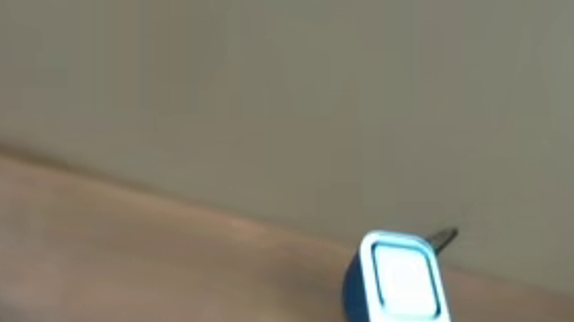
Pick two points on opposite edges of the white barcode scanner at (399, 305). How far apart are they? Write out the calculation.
Real size ≈ 10.0 cm
Edges: (344, 303), (447, 307)
Apparent size = √((447 - 344)² + (307 - 303)²) = 103 px
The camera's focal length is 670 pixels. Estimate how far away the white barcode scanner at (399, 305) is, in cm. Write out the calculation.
Distance = focal length · real size / apparent size = 670 · 10.0 / 103 = 65.0 cm
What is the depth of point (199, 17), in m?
0.652
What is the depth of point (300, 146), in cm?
73.6
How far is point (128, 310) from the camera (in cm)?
58.9
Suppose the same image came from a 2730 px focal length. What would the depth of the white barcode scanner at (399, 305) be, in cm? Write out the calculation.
Distance = focal length · real size / apparent size = 2730 · 10.0 / 103 = 265.0 cm
